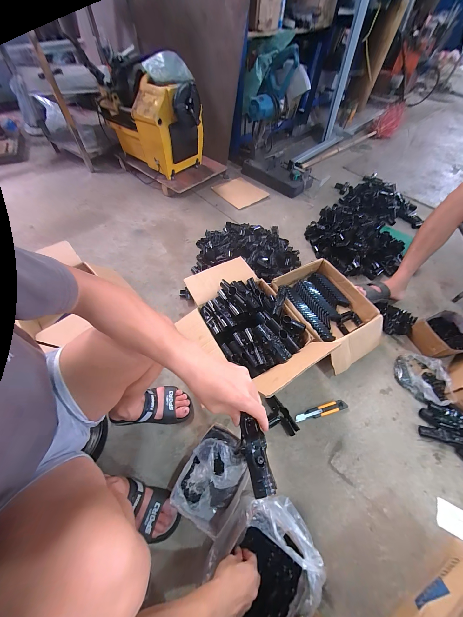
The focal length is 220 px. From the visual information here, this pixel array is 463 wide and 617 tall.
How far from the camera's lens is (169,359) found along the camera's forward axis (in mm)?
318

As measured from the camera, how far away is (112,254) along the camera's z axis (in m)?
1.068

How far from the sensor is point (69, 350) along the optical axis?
1.410ft

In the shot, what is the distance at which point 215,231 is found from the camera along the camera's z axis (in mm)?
1115

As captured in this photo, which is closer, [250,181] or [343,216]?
[343,216]

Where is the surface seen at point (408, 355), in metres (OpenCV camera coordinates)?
(0.693, 0.185, 0.846)

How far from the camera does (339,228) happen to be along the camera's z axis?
1142 mm

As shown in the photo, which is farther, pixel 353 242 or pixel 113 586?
pixel 353 242

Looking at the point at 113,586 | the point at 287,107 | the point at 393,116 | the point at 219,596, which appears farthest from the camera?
the point at 393,116

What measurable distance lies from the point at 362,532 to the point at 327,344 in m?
0.497

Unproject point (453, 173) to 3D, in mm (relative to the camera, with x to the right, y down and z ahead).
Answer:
(1793, -1092, 1745)

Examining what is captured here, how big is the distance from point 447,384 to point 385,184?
124.9 cm

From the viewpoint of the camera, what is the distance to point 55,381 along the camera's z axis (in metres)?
0.444

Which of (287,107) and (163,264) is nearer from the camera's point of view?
(163,264)

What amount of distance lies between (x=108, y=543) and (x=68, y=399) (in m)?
0.293

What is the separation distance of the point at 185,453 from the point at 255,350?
1.223 ft

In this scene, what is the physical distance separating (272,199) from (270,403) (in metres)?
1.227

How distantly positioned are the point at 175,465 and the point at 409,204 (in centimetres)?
190.8

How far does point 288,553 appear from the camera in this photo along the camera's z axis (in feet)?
1.495

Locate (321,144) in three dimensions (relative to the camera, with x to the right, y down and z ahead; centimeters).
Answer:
(71.7, -130.0, 171.9)

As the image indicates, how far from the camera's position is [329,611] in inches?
19.96

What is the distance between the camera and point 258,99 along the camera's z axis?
46.97 inches

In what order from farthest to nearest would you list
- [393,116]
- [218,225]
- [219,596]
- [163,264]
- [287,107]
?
1. [393,116]
2. [287,107]
3. [218,225]
4. [163,264]
5. [219,596]
